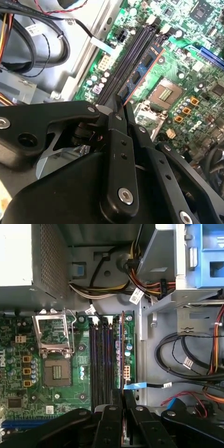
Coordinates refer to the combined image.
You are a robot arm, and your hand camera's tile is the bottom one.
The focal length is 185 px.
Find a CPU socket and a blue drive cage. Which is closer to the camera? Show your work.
CPU socket: at (55, 368), depth ~ 28.1 cm
Blue drive cage: at (221, 252), depth ~ 12.2 cm
Depths: 12.2 < 28.1
Closer to the camera: blue drive cage
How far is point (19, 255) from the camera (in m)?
0.135
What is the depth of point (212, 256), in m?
0.122
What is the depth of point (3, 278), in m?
0.136
